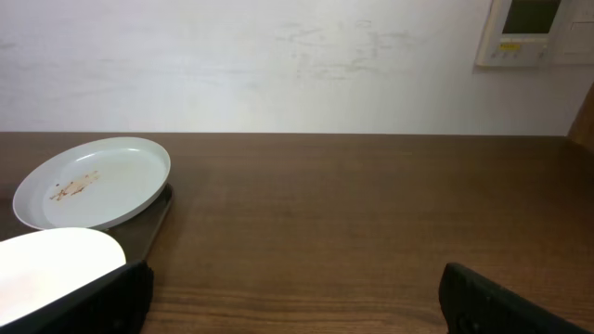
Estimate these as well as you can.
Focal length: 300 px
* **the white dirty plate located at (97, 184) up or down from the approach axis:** down
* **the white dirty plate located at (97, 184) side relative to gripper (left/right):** left
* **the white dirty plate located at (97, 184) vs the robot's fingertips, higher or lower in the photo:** higher
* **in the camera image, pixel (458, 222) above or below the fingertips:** above
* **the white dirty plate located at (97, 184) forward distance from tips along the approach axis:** 29.9 centimeters
